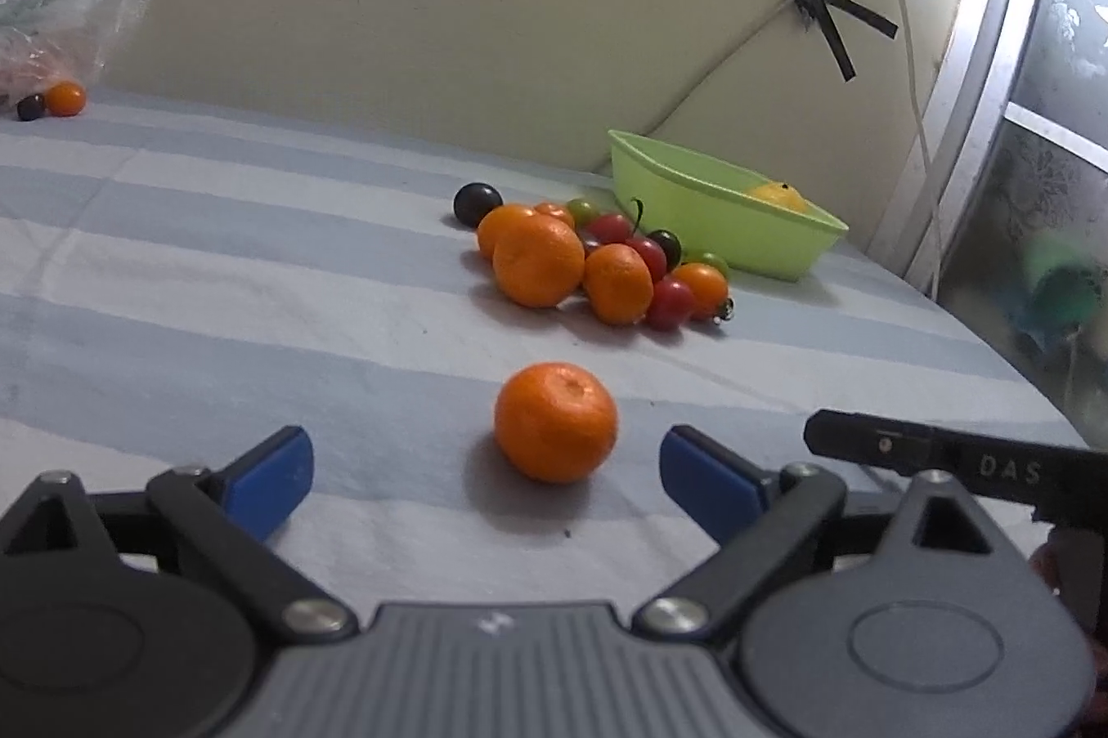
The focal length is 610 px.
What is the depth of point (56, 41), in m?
0.345
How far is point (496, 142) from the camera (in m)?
0.549
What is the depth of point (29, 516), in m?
0.068
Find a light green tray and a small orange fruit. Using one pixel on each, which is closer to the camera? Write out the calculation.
Light green tray: pixel (691, 194), depth ≈ 36.6 cm
Small orange fruit: pixel (554, 415), depth ≈ 16.8 cm
Comparison: 16.8 < 36.6
Closer: small orange fruit
